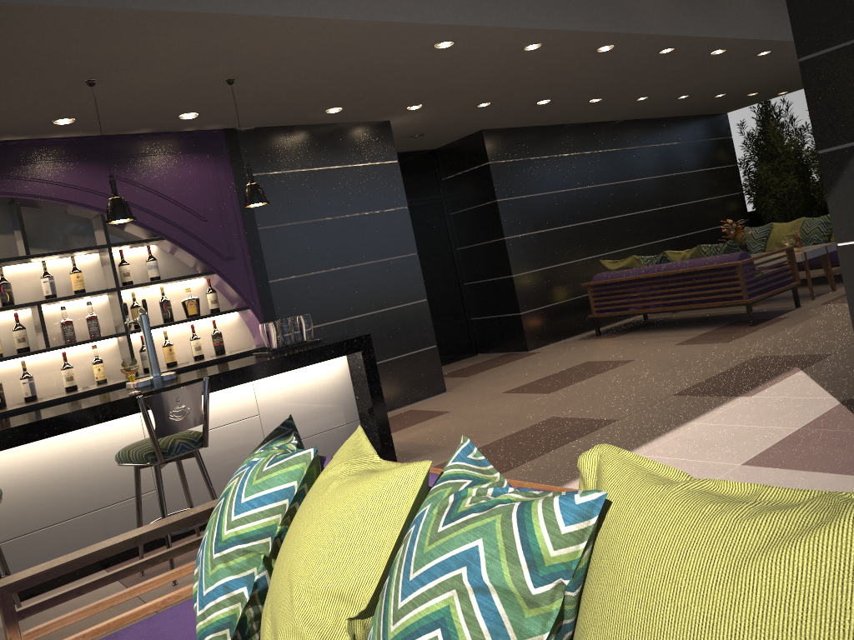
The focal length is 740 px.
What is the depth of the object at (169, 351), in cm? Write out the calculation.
Opposite edges: (164, 330), (172, 367)
Real size ≈ 30.4 cm
Size in the image = sqrt((172 - 164)^2 + (367 - 330)^2) = 38 px
Distance from the camera = focal length * real size / size in the image = 740 * 30.4 / 38 = 592.0 cm
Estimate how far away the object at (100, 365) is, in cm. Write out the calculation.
Opposite edges: (94, 344), (102, 384)
Real size ≈ 30.8 cm
Size in the image = sqrt((102 - 94)^2 + (384 - 344)^2) = 41 px
Distance from the camera = focal length * real size / size in the image = 740 * 30.8 / 41 = 555.9 cm
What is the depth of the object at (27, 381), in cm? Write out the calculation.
Opposite edges: (23, 360), (31, 401)
Real size ≈ 29.4 cm
Size in the image = sqrt((31 - 23)^2 + (401 - 360)^2) = 42 px
Distance from the camera = focal length * real size / size in the image = 740 * 29.4 / 42 = 518.0 cm
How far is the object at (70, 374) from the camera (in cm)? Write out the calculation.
Opposite edges: (63, 352), (71, 391)
Real size ≈ 29.6 cm
Size in the image = sqrt((71 - 63)^2 + (391 - 352)^2) = 40 px
Distance from the camera = focal length * real size / size in the image = 740 * 29.6 / 40 = 547.6 cm
